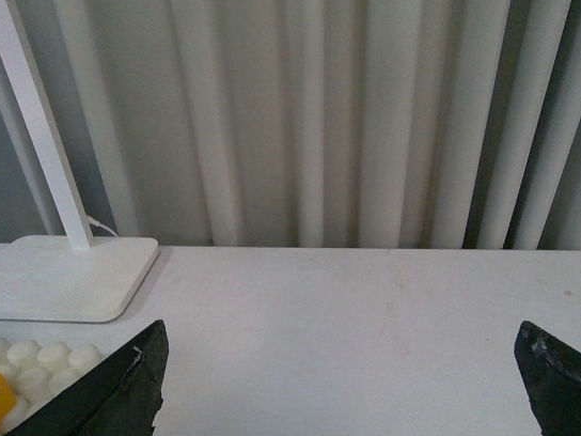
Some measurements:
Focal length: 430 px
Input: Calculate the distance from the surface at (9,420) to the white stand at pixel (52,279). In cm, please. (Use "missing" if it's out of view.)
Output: about 21.5 cm
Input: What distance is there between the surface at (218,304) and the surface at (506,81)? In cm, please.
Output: about 44.2 cm
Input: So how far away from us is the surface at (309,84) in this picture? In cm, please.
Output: about 53.1 cm
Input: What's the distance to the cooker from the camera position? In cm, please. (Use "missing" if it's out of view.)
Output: missing
